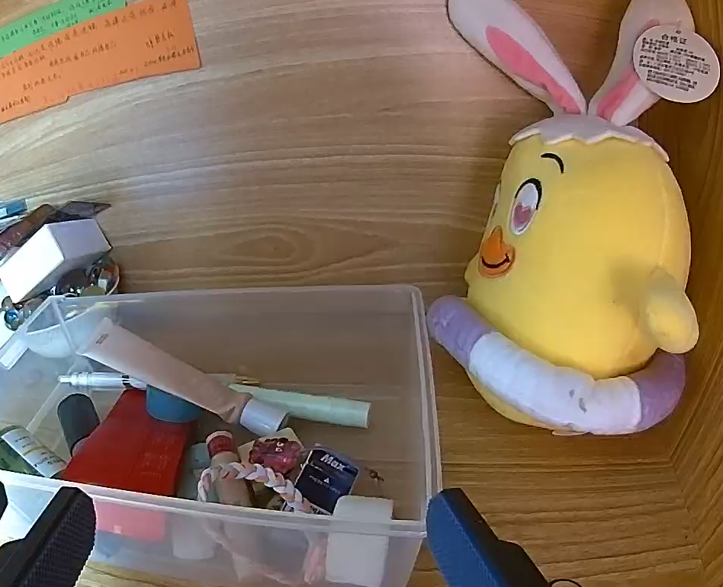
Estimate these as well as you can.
<question>If you stretched a string from the surface at (403,466) straight to the pink tube at (168,373), how long would it be (cm)? Just the number.</question>
<answer>14.9</answer>
<question>Compute the depth of the sticky notes at (92,57) in camera coordinates. I need it in cm. Just the number.</question>
<answer>29.0</answer>
<question>What is the distance between the camera and the plush chick at (588,278) (cm)? Just the number.</question>
<answer>19.8</answer>
<question>How far away does the surface at (181,445) sit from the point where this was shot (cm)? Just the number.</question>
<answer>23.0</answer>
<question>Estimate the camera's range to the pink tube at (168,373). I need it in cm. Just the number.</question>
<answer>26.2</answer>
<question>What's the camera-distance offset of the surface at (165,149) beyond the surface at (576,386) (cm)? Just the number.</question>
<answer>14.1</answer>
